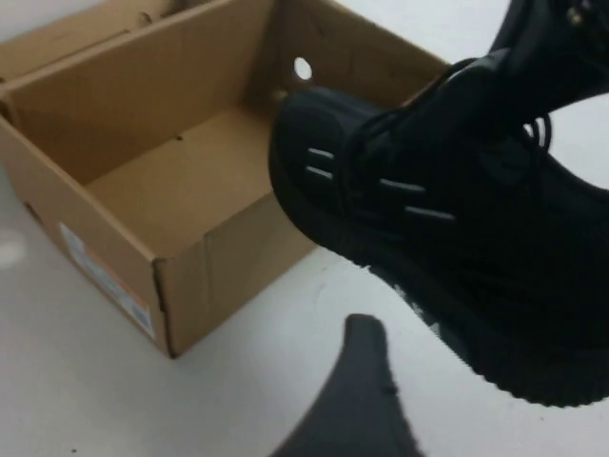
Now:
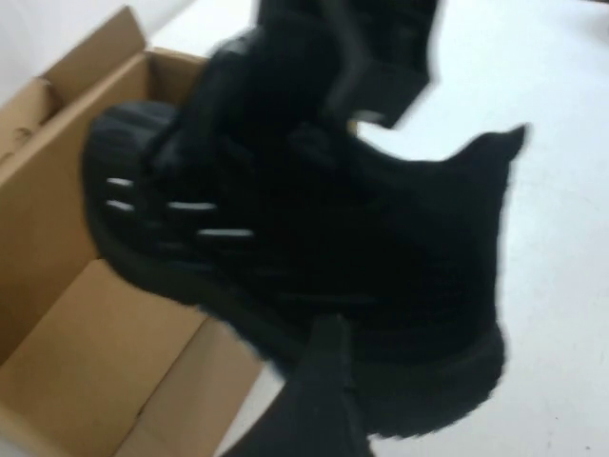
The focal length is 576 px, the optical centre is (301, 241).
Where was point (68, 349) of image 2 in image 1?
[130, 199]
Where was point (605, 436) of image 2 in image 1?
[561, 422]
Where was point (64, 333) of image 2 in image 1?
[129, 186]
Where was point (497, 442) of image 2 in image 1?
[467, 394]
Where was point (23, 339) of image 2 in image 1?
[93, 178]
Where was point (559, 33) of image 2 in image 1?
out of view
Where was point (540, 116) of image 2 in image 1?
[593, 158]
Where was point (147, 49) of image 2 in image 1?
out of view
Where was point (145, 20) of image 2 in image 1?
out of view
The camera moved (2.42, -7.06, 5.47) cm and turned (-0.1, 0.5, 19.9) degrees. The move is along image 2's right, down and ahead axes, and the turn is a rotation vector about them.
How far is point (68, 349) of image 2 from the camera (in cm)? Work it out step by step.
Match in image 1: (130, 199)
Lens distortion: small
Without the rotation = (130, 199) rotated by (0.1, -0.5, -19.9) degrees = (120, 260)
Disparity in y = 260 − 349 = -89 px
Pixels from centre = 260 − 241 = 19 px
Depth = (focal length × move down − pixels from centre × move ahead) ÷ disparity = (576 × (-7.06) − 19 × 5.47) ÷ (-89) = (-4066.56 − 103.93) ÷ (-89) = -4170.49 ÷ (-89) = 46.9 cm
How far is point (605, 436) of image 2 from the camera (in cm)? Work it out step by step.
Match in image 1: (561, 422)
Lens distortion: small
Without the rotation = (561, 422) rotated by (0.1, -0.5, -19.9) degrees = (601, 322)
Disparity in y = 322 − 436 = -114 px
Pixels from centre = 322 − 241 = 81 px
Depth = (focal length × move down − pixels from centre × move ahead) ÷ disparity = (576 × (-7.06) − 81 × 5.47) ÷ (-114) = (-4066.56 − 443.07) ÷ (-114) = -4509.63 ÷ (-114) = 39.6 cm
